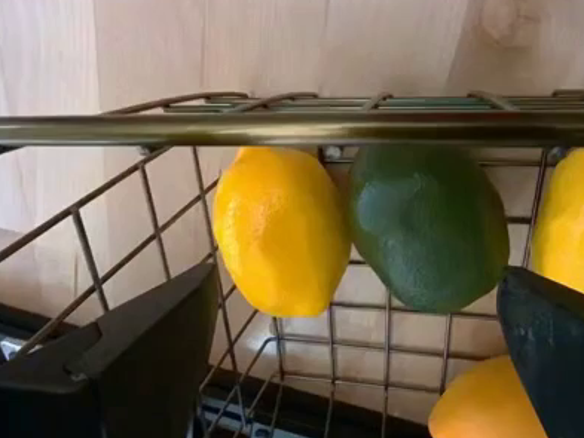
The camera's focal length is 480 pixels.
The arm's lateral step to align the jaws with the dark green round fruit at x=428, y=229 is 3.1 centimetres right.
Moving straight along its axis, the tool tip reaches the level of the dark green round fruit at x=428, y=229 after 4.4 centimetres.
